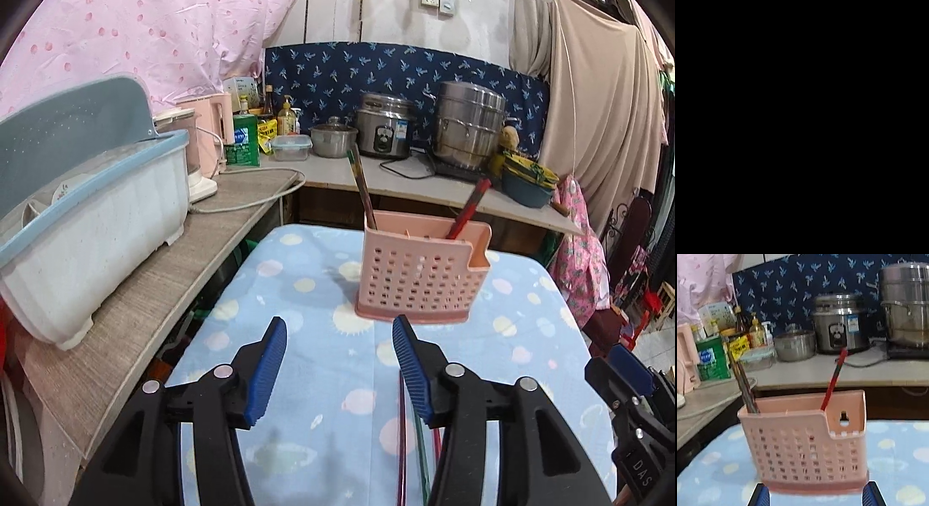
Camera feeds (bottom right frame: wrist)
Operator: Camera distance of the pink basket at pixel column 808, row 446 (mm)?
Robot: About 344 mm
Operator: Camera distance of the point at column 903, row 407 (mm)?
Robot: About 826 mm
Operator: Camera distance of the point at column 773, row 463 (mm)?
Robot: About 374 mm
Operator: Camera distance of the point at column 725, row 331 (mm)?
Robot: About 1292 mm
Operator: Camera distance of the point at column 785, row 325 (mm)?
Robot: About 1436 mm
